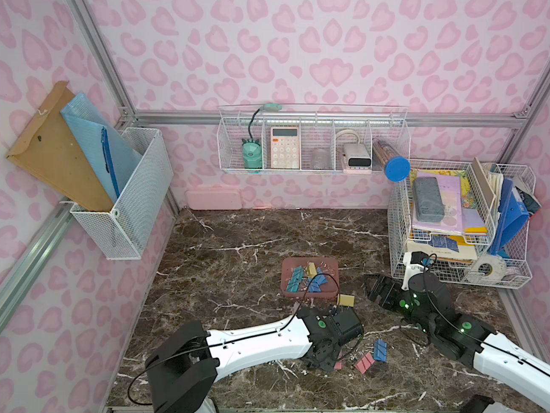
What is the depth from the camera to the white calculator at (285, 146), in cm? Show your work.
Edge pixels: (285, 125), (285, 168)
Physical size ≈ 13.1 cm
Size in the image = 168 − 125 = 43 px
Focal length ≈ 320 px
Distance from the camera = focal length × physical size ÷ size in the image = 320 × 13.1 ÷ 43 = 97.5 cm
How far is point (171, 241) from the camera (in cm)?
114.5
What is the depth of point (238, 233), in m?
1.17
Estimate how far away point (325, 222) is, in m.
1.19
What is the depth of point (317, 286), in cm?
100.4
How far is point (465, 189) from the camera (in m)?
0.99
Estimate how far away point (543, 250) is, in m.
0.95
